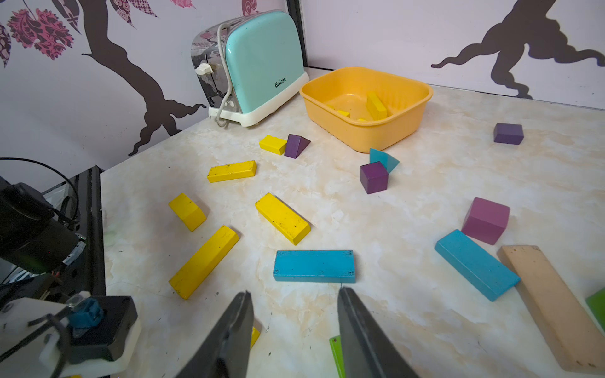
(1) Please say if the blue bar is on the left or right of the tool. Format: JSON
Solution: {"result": "right"}
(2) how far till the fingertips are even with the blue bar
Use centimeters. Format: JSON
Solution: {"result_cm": 11.1}
